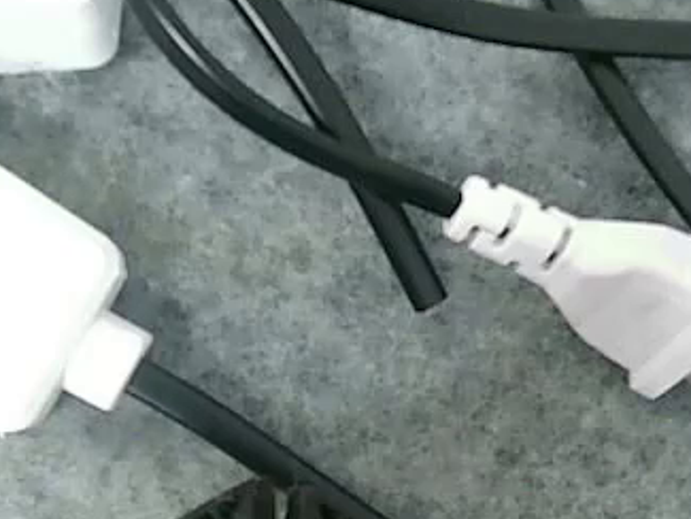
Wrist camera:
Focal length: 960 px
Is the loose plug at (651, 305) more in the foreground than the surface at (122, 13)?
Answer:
yes
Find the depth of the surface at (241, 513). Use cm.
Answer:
roughly 11.6cm
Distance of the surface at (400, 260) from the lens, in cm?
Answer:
roughly 13.4cm
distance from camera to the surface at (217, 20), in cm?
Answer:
roughly 14.5cm
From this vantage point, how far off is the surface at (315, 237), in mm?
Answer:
roughly 141mm
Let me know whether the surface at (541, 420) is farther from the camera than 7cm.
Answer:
yes
